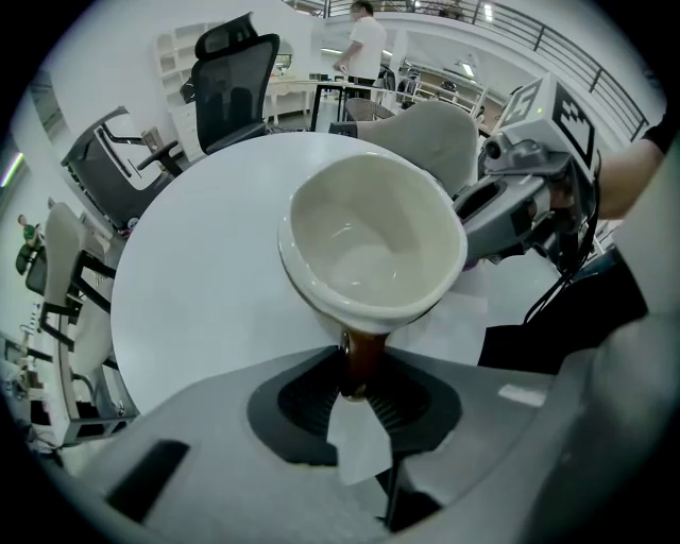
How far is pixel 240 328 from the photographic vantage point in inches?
4.50

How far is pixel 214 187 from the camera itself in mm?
182

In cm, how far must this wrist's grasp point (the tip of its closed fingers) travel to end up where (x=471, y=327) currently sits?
10.4

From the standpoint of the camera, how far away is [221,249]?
5.68 inches

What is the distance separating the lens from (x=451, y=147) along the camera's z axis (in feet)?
1.474

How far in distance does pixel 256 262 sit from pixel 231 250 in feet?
0.119

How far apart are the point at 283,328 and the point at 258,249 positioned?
0.275 ft

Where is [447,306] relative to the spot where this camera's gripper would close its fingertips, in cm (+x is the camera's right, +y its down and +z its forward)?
(8.2, -2.0, 1.9)

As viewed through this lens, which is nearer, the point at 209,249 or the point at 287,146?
the point at 209,249

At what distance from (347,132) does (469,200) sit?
2.015ft

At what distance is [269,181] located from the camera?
0.643 ft

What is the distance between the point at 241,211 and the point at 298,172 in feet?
0.330

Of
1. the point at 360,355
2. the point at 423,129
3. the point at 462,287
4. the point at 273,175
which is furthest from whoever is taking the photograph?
the point at 423,129

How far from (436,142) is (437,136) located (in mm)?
25

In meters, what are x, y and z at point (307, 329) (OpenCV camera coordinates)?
(-0.032, 0.048, 0.121)

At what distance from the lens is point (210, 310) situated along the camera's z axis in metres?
0.116

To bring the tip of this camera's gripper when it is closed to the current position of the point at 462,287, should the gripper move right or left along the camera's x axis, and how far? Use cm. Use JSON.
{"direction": "right", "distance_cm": 10.7}

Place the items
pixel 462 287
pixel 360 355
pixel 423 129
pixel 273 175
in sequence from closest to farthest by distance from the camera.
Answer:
1. pixel 360 355
2. pixel 462 287
3. pixel 273 175
4. pixel 423 129

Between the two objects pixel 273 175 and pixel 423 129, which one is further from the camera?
pixel 423 129

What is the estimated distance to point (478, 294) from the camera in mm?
138

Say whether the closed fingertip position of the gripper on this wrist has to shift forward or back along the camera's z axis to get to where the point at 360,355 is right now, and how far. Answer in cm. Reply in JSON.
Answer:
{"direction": "back", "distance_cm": 3.0}

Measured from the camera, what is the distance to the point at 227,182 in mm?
189

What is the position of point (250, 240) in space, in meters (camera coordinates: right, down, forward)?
(-0.102, -0.030, 0.152)

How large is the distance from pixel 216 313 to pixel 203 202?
0.540 ft

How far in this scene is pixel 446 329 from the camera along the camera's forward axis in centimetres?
11.8

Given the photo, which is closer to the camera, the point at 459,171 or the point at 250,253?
the point at 250,253

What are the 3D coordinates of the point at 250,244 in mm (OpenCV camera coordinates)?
(-101, -25, 150)
